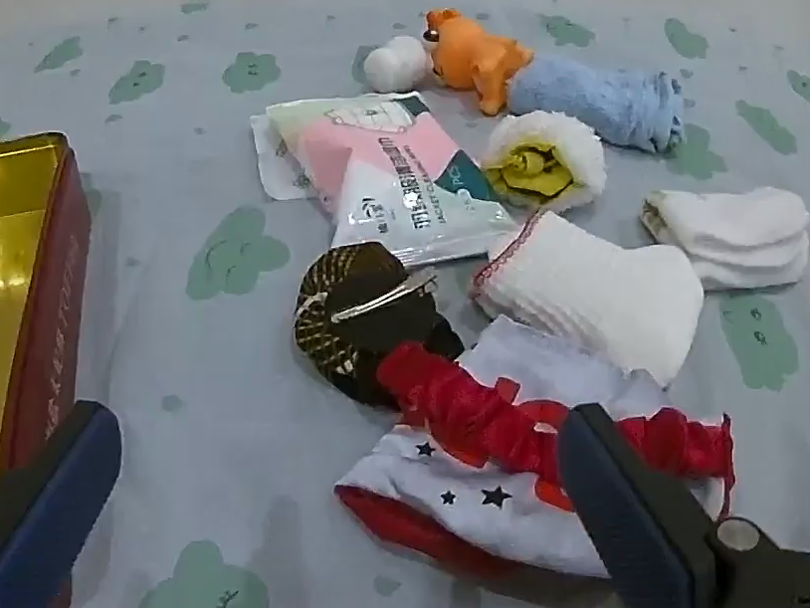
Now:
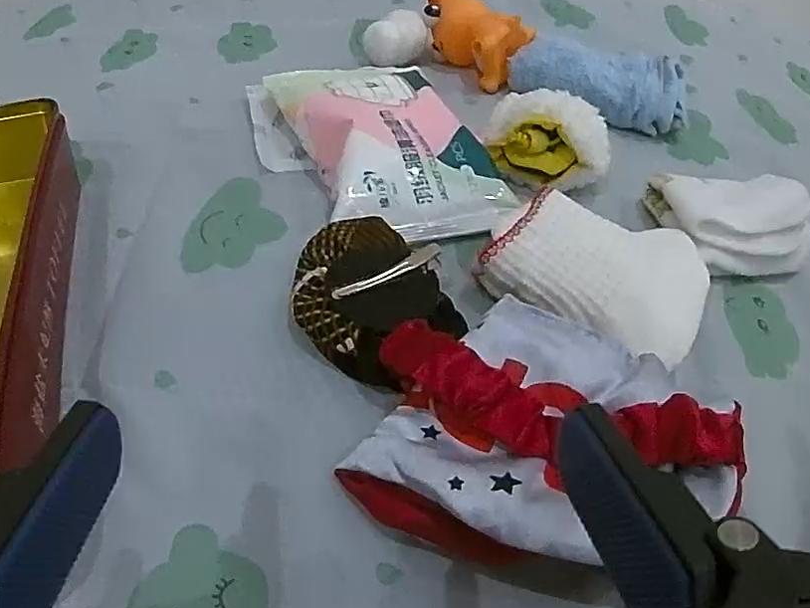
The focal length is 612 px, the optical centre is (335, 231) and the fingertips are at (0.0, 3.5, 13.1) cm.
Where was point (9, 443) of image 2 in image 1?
[20, 461]
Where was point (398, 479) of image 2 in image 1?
[394, 494]
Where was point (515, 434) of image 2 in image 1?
[507, 450]
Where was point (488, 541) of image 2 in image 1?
[481, 554]
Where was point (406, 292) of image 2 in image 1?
[404, 314]
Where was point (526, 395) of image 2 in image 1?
[518, 413]
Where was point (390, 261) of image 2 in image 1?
[388, 284]
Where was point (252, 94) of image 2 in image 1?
[256, 123]
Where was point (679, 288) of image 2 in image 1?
[672, 303]
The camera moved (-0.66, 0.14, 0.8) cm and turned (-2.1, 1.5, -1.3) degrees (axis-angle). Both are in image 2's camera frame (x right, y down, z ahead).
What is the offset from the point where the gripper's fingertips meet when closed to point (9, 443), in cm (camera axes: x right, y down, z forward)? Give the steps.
In image 1: (20, 461)
Lens distortion: too large to triangulate
Depth by eye ≈ 14.4 cm
Right of the camera ≈ -9.0 cm
Down from the camera ≈ 5.8 cm
Offset = (right, down, depth) - fingertips = (-9.0, 5.8, 14.4) - (0.0, 3.5, 13.1) = (-9.0, 2.3, 1.3) cm
Would closing now pinch that exact spot? no
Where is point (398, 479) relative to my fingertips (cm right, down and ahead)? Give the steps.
In image 1: (394, 494)
Lens distortion: noticeable, but triangulation still works here
Corrected for the turn = (394, 494) rotated by (2.1, -1.5, 1.3) degrees = (371, 468)
Parallax in x = 371 - 398 = -27 px
Pixels from centre = 371 - 335 = 36 px
Depth = (focal length · move right - pixels from centre · move ahead) / parallax = (612 · (-0.66) - 36 · 0.8) / (-27) = (-403.92 - 28.8) / (-27) = -432.72 / (-27) = 16.0 cm
Right of the camera ≈ 1.8 cm
Down from the camera ≈ 6.9 cm
Offset = (right, down, depth) - fingertips = (1.8, 6.9, 16.0) - (0.0, 3.5, 13.1) = (1.8, 3.4, 2.9) cm
Would closing now pinch that exact spot? no
